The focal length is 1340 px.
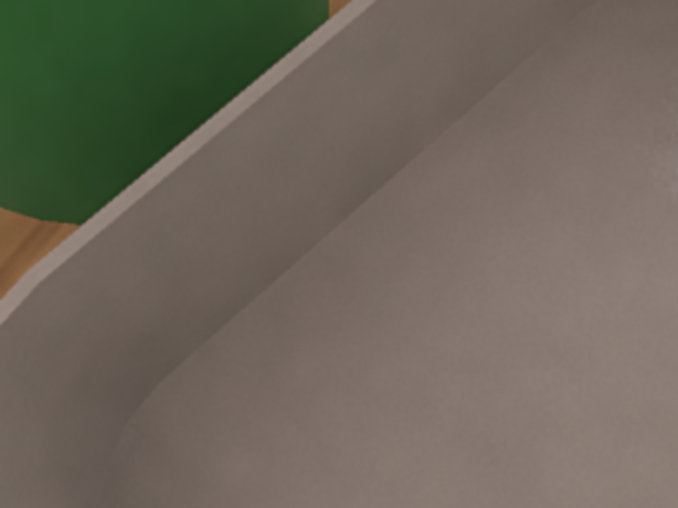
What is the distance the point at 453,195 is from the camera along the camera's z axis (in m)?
0.232

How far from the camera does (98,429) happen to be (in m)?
0.219

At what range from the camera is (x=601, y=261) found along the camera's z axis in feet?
0.730

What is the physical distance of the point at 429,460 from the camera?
217mm

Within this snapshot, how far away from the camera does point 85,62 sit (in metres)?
0.194

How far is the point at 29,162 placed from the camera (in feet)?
0.721
